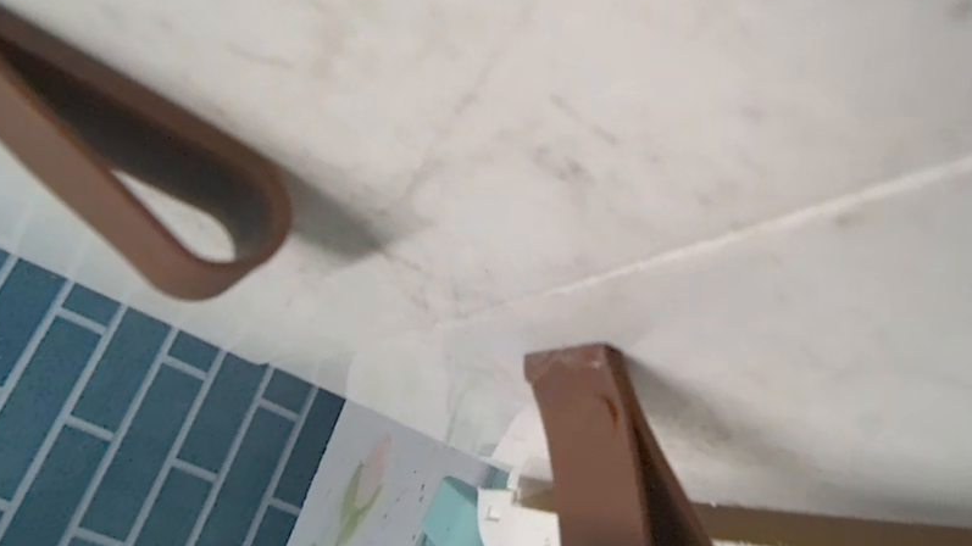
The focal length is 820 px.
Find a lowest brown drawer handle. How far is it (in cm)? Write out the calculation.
Position in the image: (73, 118)
Edge pixels: (60, 199), (132, 82)
Size in pixels = √((132 − 60)² + (199 − 82)²) = 137 px
Real size ≈ 1.3 cm
Depth = focal length × real size / size in pixels = 820 × 1.3 / 137 = 7.8 cm
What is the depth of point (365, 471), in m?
0.540
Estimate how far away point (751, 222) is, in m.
0.066
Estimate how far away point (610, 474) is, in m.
0.106
